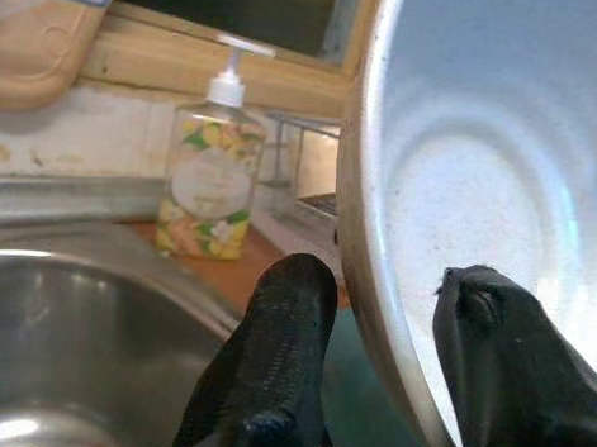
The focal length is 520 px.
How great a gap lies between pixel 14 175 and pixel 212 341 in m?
0.229

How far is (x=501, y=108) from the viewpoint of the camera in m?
0.154

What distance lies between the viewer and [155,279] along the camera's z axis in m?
0.377

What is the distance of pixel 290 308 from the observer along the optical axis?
0.248ft

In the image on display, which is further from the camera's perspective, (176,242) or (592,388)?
(176,242)

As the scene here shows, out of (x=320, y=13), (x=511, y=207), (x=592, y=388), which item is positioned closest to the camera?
(x=592, y=388)

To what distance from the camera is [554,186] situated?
16.2 centimetres

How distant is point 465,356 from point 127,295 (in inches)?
13.06

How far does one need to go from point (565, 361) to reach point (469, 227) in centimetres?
8.6

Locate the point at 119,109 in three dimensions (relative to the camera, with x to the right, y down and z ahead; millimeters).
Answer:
(-160, -102, 475)

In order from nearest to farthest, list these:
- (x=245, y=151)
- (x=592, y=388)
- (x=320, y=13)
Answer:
(x=592, y=388) < (x=245, y=151) < (x=320, y=13)

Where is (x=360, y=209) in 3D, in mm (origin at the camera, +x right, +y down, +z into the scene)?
(10, -2, 82)

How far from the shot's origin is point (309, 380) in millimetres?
66

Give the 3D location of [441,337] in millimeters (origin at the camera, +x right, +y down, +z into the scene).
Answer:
(25, 20, 85)

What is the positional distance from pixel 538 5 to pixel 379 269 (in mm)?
107

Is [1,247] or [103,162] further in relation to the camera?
[103,162]

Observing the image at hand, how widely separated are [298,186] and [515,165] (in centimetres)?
40.3

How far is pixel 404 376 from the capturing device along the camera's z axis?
0.077 m

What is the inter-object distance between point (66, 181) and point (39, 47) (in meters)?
0.110

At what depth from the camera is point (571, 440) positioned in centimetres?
5.6

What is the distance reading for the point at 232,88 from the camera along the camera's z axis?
416 millimetres

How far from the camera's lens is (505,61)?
14.8 centimetres
